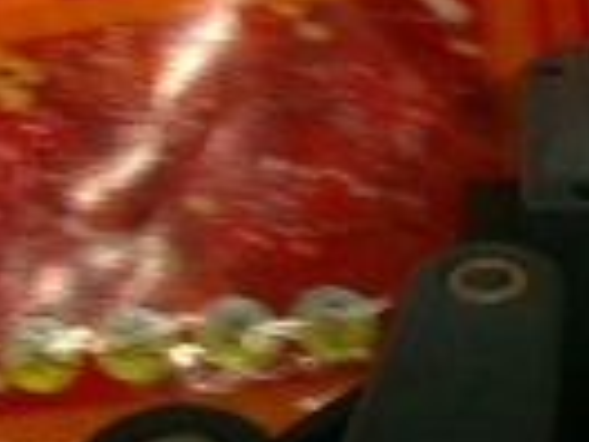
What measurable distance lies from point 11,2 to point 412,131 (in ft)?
0.181

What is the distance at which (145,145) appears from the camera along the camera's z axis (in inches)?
4.84

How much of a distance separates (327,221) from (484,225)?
0.110 feet

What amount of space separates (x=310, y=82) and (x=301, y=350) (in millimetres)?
31

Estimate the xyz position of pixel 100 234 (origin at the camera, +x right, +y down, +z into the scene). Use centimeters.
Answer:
(-2.2, 0.1, 12.3)

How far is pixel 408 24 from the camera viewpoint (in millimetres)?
112

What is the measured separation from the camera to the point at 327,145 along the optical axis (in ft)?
0.380

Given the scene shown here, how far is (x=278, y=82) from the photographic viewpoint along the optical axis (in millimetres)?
118

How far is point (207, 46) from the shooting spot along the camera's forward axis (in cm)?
12.2

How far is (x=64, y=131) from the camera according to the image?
0.126 m

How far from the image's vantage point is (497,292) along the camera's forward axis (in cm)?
7.1

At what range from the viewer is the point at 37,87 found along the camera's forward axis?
0.128 meters

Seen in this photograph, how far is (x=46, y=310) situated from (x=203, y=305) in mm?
19

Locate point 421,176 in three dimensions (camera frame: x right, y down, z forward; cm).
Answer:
(1.5, -0.5, 11.3)

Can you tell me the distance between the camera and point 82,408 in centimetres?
12.0

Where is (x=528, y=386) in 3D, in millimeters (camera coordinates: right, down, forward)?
(15, 11, 62)
